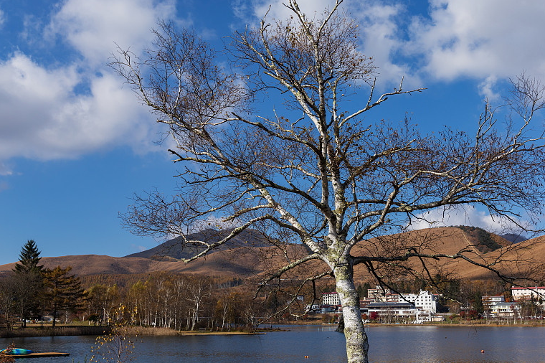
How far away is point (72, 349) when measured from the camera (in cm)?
4877

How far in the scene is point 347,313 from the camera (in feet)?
27.7

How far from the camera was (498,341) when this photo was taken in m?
71.9

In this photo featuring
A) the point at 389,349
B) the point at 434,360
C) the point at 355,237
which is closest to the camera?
the point at 355,237

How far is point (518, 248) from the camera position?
868cm

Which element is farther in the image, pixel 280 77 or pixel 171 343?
pixel 171 343

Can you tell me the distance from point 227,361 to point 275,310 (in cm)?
3631

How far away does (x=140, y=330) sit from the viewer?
3064 inches

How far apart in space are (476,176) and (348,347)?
424cm

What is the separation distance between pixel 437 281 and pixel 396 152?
3628 millimetres

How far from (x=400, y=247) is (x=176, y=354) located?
44.6 meters

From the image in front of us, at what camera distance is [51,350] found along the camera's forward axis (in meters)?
47.2

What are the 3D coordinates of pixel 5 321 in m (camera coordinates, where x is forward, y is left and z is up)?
(66.95, 40.58, -21.19)

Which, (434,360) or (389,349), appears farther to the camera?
(389,349)

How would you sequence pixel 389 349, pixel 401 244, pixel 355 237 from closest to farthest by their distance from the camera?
pixel 355 237 → pixel 401 244 → pixel 389 349

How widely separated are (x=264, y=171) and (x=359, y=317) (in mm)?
3886

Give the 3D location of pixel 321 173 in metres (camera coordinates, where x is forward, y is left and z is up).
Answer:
(9.02, -1.01, 0.15)

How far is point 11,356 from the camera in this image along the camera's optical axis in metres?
22.9

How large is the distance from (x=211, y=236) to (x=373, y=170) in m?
3.84

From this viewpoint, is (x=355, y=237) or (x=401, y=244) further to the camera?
(x=401, y=244)

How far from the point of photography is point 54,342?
2311 inches

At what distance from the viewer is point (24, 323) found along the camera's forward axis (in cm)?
7512

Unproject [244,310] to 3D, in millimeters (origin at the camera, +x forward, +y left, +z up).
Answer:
(16303, 1049, -4794)
